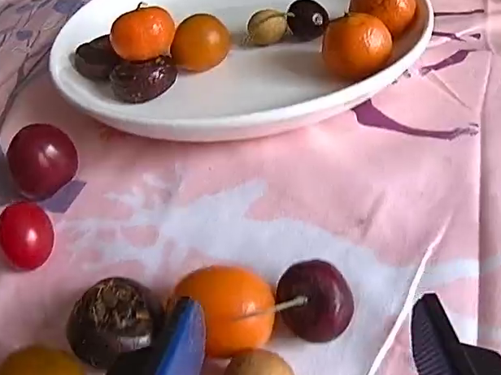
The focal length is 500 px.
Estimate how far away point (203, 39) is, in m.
0.294
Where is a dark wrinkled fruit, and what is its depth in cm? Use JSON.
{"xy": [113, 323], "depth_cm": 16.9}
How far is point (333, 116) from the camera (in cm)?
28.1
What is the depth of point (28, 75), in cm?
34.6
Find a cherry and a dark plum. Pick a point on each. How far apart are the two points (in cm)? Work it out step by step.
Cherry: at (316, 301), depth ≈ 17.1 cm
Dark plum: at (42, 161), depth ≈ 23.1 cm
Gap in the image plane ≈ 14.9 cm
Depth gap = 23.1 − 17.1 = 6.0 cm
Straight-line distance = √(gap in the image plane² + depth gap²) = √(14.9² + 6.0²) = 16.1 cm
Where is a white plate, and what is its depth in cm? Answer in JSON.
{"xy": [254, 98], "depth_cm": 29.0}
